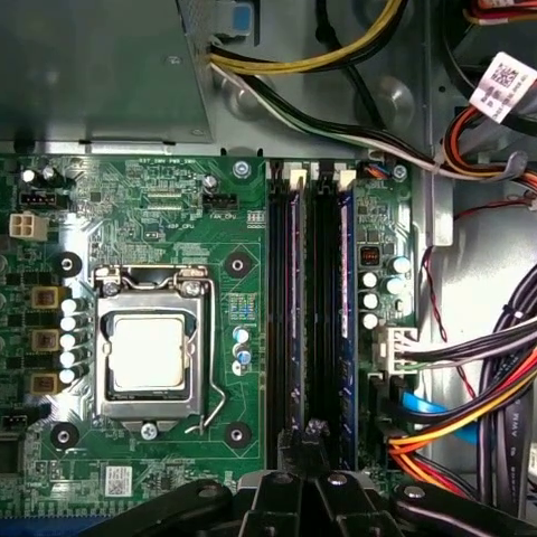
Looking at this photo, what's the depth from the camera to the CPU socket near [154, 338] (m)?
0.189 meters

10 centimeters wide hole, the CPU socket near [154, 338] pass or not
yes

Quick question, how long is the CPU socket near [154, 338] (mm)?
67 millimeters

